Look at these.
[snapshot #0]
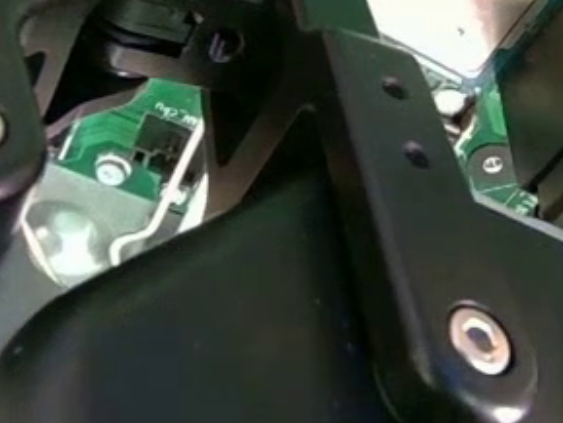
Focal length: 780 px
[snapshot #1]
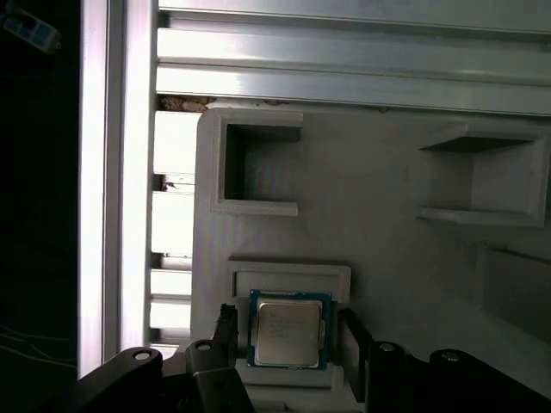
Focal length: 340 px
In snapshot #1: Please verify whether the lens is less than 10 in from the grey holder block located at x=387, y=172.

yes

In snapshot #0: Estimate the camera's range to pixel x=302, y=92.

Its depth is about 3.7 in.

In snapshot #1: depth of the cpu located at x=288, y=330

I'd say 6.1 in.

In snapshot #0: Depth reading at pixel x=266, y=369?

I'd say 2.6 in.

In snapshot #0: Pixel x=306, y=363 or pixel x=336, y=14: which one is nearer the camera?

Pixel x=306, y=363 is closest.

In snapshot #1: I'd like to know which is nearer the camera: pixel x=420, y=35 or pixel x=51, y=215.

The nearer one is pixel x=420, y=35.

